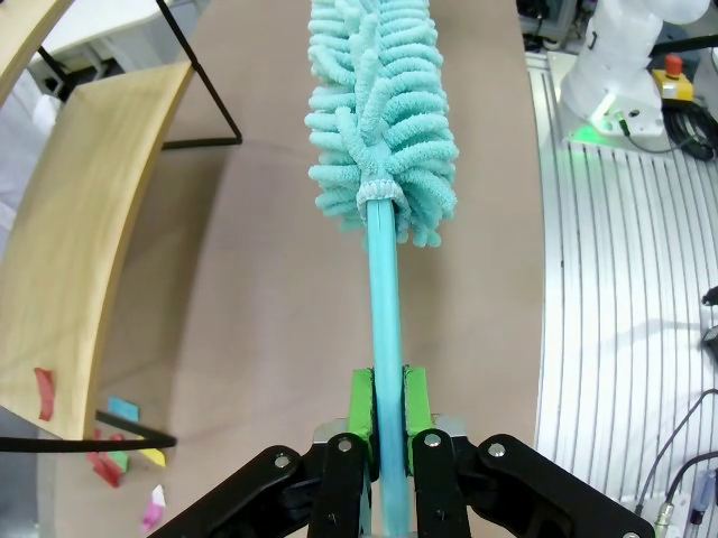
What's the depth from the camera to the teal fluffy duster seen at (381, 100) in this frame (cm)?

13.7 cm

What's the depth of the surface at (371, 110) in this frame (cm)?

13.6 cm

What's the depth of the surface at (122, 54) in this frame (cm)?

82.6 cm

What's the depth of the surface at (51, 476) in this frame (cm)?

41.1 cm

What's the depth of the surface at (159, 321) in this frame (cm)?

46.6 cm

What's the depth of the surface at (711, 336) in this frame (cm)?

47.0 cm

